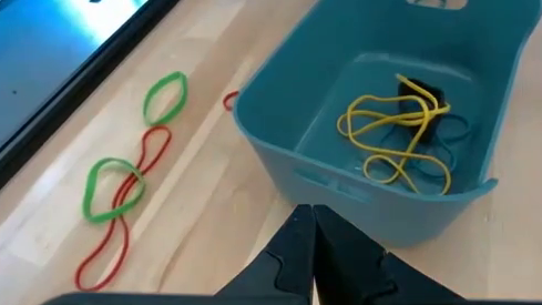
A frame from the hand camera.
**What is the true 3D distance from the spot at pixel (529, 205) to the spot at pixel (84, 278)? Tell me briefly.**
About 0.301 m apart.

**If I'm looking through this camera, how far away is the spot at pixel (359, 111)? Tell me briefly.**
About 0.296 m from the camera.

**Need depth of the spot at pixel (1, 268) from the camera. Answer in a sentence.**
Its depth is about 0.258 m.

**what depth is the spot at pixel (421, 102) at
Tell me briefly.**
Roughly 0.259 m from the viewpoint.

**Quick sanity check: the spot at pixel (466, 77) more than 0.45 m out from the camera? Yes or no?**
no

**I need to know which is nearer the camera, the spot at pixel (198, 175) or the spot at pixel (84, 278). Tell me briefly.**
Should be the spot at pixel (84, 278).

